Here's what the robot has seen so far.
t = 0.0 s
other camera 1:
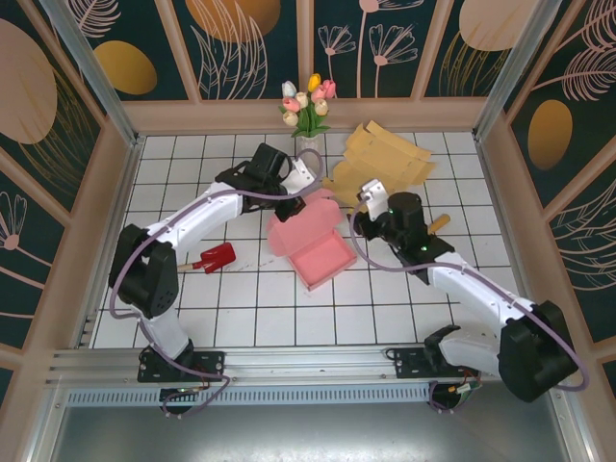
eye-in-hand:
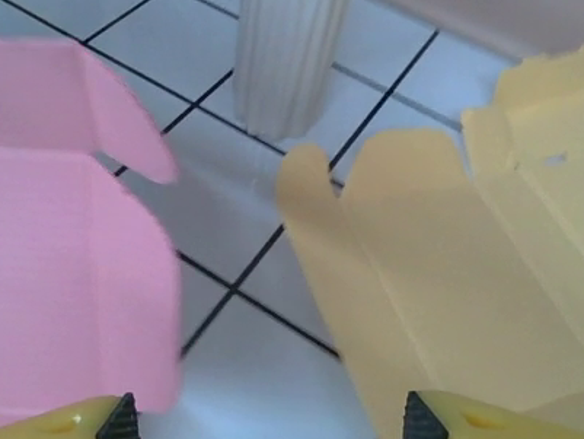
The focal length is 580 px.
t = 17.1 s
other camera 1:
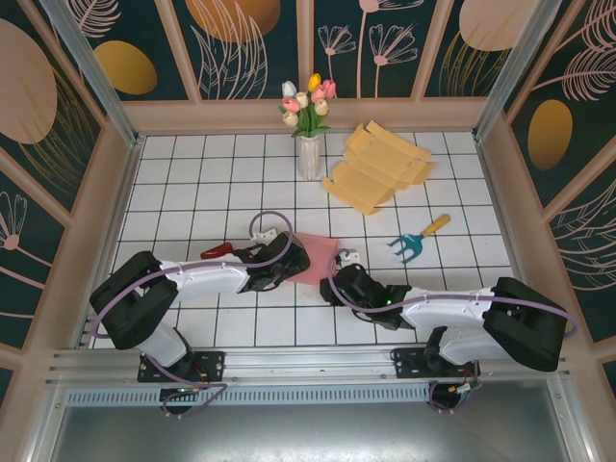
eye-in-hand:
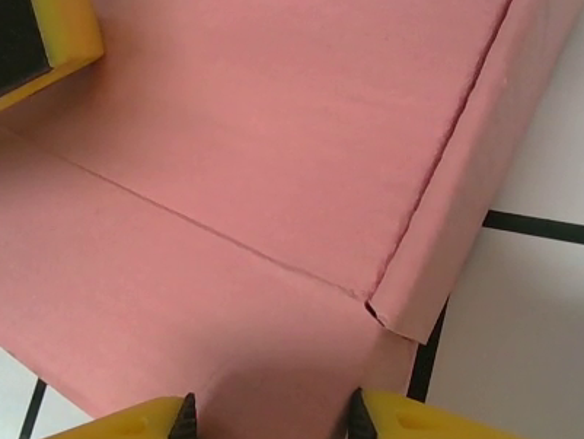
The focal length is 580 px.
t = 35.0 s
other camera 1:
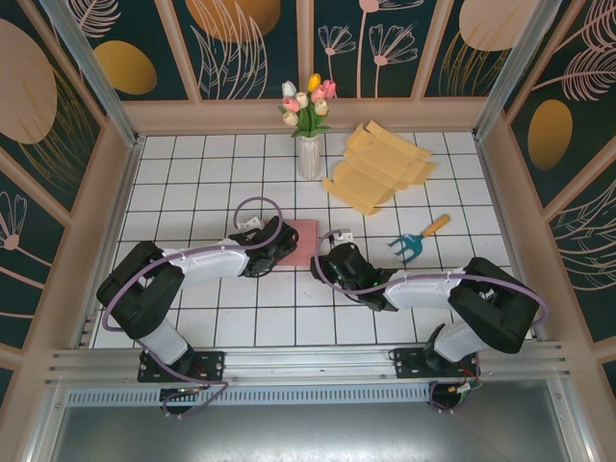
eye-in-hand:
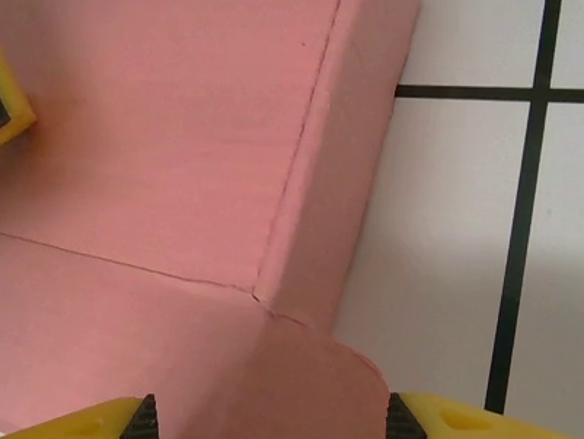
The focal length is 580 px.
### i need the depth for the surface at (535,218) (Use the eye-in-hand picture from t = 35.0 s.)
That's 13.6 cm.

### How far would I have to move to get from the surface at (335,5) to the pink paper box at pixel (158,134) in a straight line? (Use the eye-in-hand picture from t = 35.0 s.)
Just about 4.8 cm.

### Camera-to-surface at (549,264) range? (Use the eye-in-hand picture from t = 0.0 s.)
I'd say 34.8 cm.

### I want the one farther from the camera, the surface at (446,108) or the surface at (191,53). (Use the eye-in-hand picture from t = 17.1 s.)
The surface at (191,53) sits farther back.

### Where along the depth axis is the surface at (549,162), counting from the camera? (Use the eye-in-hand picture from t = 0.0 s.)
Roughly 39.7 cm.

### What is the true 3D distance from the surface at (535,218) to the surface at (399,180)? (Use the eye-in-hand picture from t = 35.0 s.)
Close to 3.3 cm.

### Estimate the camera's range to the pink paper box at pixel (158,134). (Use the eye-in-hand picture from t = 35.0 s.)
Its depth is about 12.8 cm.

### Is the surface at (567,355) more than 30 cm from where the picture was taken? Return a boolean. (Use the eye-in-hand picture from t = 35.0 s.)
False

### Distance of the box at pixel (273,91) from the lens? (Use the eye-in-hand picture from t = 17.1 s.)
It's roughly 10.7 cm from the lens.

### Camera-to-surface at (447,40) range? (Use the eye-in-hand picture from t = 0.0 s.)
Approximately 47.0 cm.

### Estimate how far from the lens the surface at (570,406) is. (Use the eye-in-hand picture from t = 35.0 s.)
Around 12.1 cm.

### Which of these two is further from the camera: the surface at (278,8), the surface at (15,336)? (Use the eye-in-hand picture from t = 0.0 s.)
I think the surface at (278,8).

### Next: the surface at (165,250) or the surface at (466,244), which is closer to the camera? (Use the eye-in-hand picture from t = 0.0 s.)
Should be the surface at (165,250).

